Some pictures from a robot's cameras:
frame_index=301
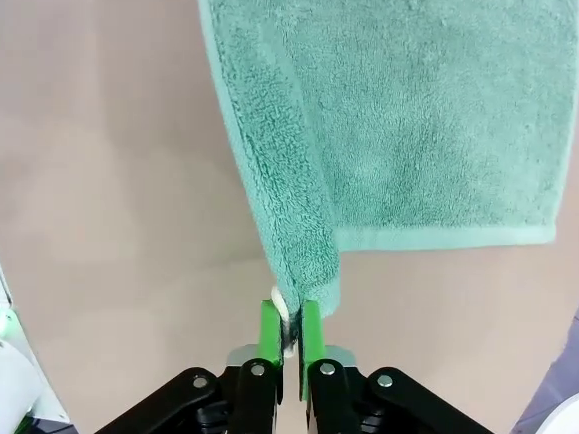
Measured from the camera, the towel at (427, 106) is 8.8in away.
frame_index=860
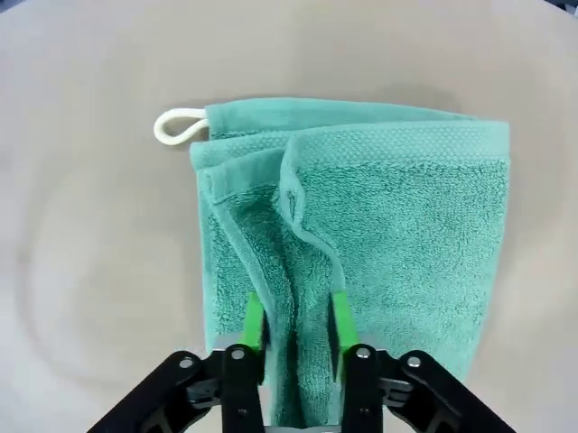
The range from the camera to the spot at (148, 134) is 7.0in.
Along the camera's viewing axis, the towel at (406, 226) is 6.0in out.
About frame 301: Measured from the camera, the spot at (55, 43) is 7.0in away.
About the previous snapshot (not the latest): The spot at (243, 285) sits 10.1in from the camera.
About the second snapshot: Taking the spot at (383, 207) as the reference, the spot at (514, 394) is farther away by 2.9in.
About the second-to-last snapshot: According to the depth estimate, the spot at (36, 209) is 8.4in from the camera.
